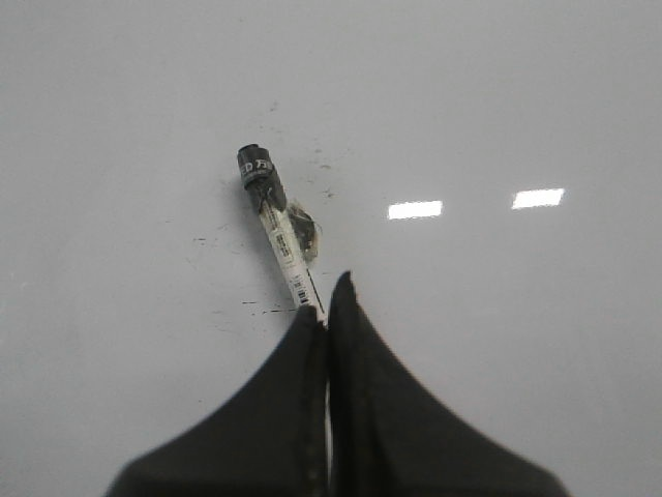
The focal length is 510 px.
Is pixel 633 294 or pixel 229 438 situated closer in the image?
pixel 229 438

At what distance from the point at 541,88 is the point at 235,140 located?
19.2 centimetres

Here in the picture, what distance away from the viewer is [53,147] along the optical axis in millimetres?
319

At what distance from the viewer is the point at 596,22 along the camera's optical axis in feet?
1.036

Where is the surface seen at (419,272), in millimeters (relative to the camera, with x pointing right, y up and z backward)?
(54, -29, -310)

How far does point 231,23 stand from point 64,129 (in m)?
0.124

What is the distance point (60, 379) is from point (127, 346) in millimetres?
46

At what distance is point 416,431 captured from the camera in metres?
0.067

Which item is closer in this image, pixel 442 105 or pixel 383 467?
pixel 383 467

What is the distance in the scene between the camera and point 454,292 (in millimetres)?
310

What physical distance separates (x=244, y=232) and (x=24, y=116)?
157mm

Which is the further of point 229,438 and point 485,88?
point 485,88

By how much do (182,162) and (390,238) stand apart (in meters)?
0.138

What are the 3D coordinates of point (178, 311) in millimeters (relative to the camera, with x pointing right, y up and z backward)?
(-95, -53, -313)

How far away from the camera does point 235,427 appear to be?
0.067 m

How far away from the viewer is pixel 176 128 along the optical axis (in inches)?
12.50

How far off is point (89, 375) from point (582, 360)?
30.0 cm

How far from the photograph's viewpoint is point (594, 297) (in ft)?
1.019

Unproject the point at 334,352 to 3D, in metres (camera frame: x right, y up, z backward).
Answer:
(0.001, -0.027, -0.107)

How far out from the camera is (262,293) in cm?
31.2

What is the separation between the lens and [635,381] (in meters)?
0.308
